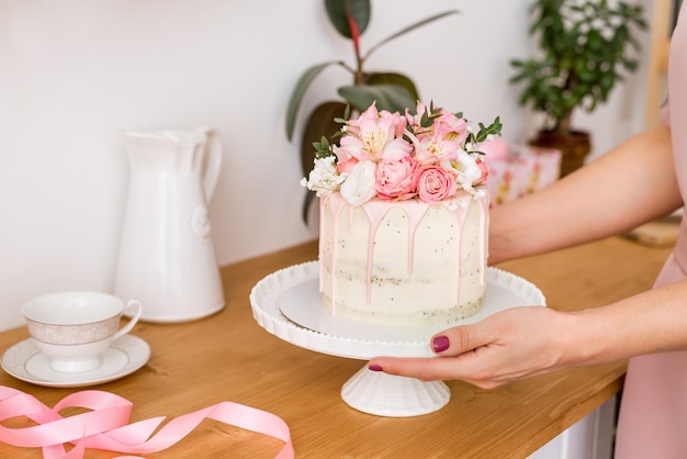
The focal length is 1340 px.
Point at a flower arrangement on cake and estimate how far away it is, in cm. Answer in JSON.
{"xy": [401, 157], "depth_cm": 131.6}
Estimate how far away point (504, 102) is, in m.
2.318
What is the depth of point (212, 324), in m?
1.593
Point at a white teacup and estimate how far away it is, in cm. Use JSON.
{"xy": [77, 326], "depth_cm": 138.7}
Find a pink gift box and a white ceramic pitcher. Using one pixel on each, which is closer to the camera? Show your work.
Pink gift box: at (519, 169), depth ≈ 204.6 cm
White ceramic pitcher: at (169, 226), depth ≈ 156.8 cm
Comparison: 156.8 < 204.6
Closer to the camera: white ceramic pitcher
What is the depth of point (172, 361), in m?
1.482
